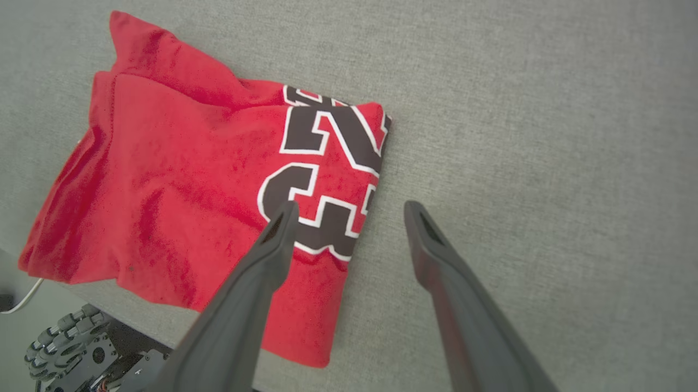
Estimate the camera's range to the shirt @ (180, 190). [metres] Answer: Around 0.170 metres
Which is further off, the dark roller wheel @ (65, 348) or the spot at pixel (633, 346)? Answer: The dark roller wheel @ (65, 348)
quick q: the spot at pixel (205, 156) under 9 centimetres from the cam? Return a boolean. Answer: False
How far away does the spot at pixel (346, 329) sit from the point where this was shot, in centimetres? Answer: Around 16.7 centimetres
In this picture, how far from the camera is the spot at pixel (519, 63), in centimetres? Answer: Around 17.1 centimetres
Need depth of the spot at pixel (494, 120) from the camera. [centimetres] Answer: Around 16.6 centimetres
